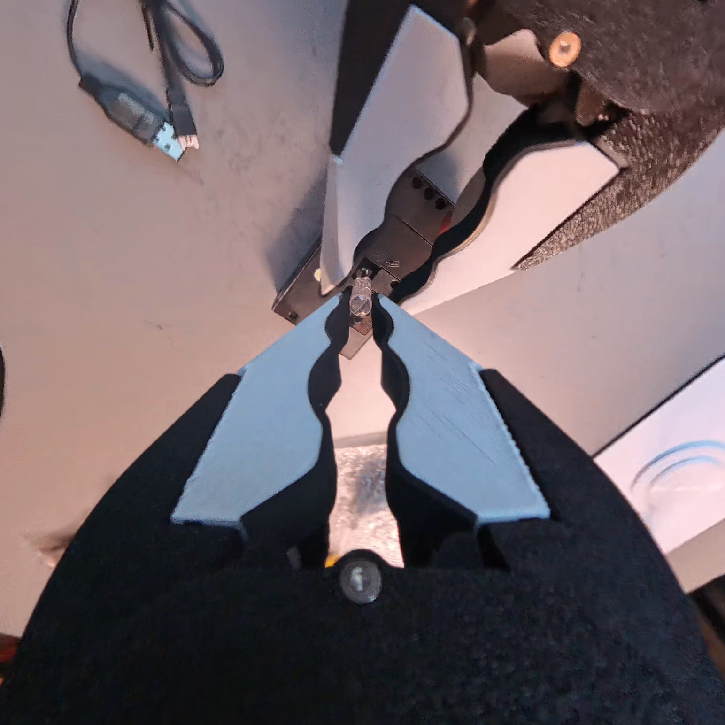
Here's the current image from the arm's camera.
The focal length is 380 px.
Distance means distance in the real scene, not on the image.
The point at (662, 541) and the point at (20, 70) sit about 57.9 cm from each other.
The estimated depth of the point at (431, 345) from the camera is 10.5 cm.
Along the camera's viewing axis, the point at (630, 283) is 23.7 cm out.
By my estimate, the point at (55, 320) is 23.1 cm from the camera.
